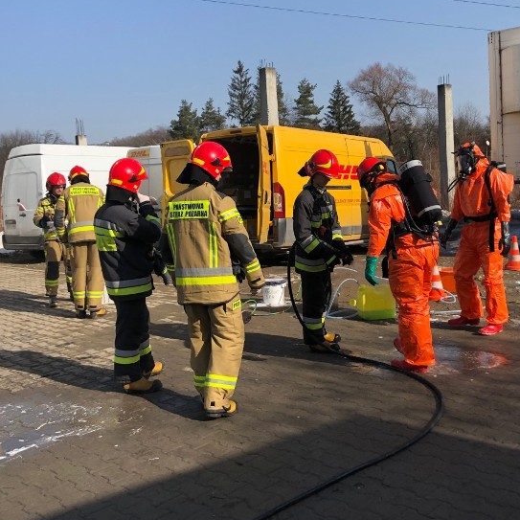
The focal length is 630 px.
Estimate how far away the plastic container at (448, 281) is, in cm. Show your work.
Edges: (446, 266), (450, 292)
Actual size ≈ 35.2 cm
Size in pixels = √((450 − 446)² + (292 − 266)²) = 26 px
Distance from the camera = focal length × actual size / size in pixels = 630 × 35.2 / 26 = 852.9 cm
